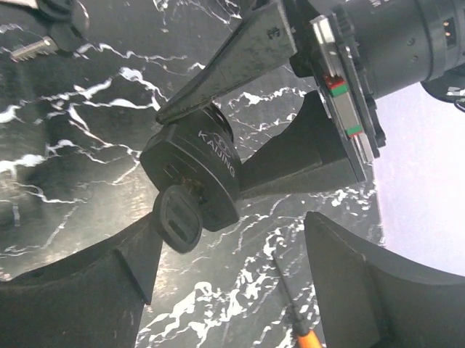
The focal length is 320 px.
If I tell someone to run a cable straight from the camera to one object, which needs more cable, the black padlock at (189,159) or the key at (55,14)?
The key.
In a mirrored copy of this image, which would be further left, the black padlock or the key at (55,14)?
The black padlock.
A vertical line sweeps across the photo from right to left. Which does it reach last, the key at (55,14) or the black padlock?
The key.
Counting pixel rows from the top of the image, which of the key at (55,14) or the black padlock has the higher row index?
The black padlock.
